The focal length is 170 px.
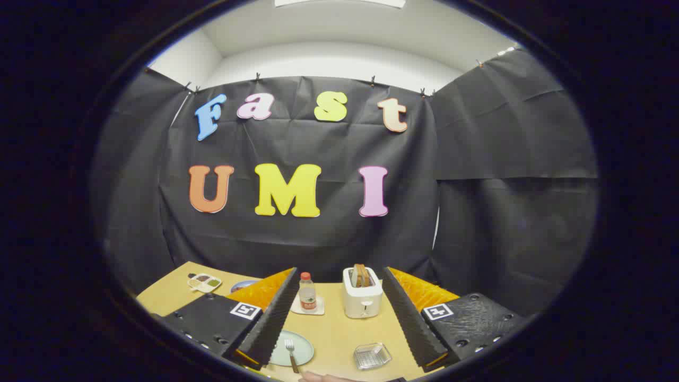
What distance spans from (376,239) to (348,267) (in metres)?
0.239

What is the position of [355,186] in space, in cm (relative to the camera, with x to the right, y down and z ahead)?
(5.8, -4.9, 89.0)

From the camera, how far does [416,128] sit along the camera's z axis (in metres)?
0.935

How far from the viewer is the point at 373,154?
3.022 ft

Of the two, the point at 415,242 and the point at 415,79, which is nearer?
the point at 415,242

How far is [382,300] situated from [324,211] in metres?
0.569

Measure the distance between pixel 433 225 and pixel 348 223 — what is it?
501 mm

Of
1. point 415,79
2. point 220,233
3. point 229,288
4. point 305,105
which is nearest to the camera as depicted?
point 229,288

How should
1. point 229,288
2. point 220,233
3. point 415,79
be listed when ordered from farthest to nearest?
point 415,79
point 220,233
point 229,288

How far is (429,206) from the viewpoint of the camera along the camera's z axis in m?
0.900

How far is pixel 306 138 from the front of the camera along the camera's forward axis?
86.4cm

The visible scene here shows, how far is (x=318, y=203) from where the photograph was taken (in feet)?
2.830

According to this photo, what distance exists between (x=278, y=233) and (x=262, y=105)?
0.863 metres

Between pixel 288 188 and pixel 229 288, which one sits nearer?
pixel 229 288

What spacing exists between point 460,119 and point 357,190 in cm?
77.5

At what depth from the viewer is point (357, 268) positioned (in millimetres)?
563

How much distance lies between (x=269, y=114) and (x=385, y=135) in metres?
0.701

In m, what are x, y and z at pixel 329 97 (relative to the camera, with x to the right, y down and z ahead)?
(-0.092, -0.690, 0.897)

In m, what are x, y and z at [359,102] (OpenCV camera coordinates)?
(0.098, -0.670, 0.933)

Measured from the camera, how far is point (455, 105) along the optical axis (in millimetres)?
726

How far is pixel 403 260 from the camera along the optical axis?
883 millimetres

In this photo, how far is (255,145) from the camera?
2.661 feet

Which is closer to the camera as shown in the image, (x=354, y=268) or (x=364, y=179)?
(x=354, y=268)
